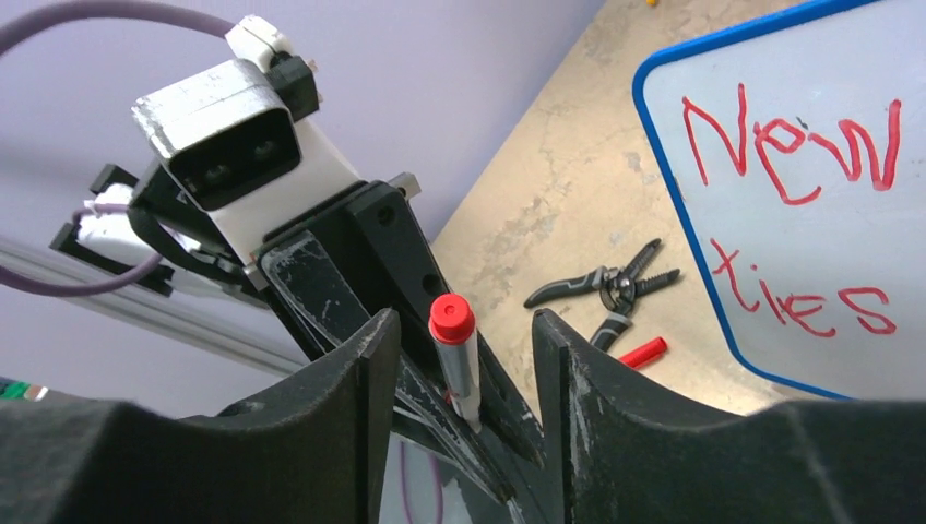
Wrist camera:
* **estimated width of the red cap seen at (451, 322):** 1 centimetre
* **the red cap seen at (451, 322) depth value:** 12 centimetres
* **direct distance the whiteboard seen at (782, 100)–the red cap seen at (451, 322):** 16 centimetres
